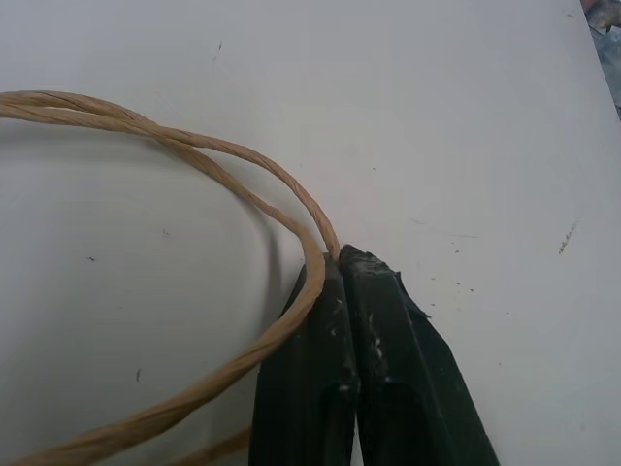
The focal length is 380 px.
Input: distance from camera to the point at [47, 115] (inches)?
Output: around 3.5 inches
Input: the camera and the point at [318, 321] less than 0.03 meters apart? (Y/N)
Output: N
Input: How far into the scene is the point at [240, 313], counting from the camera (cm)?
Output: around 9.0 centimeters
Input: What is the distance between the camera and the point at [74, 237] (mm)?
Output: around 87 millimeters
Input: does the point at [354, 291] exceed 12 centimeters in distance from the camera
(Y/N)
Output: N
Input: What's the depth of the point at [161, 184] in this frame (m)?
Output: around 0.097 meters
